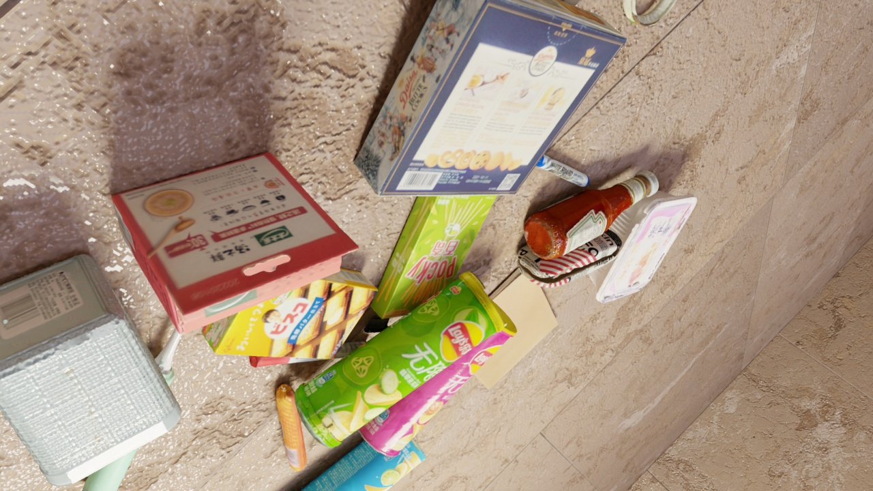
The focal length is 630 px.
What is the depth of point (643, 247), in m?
0.876
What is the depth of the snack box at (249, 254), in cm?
40.9
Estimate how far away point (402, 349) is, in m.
0.596
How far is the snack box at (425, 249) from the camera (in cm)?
63.8
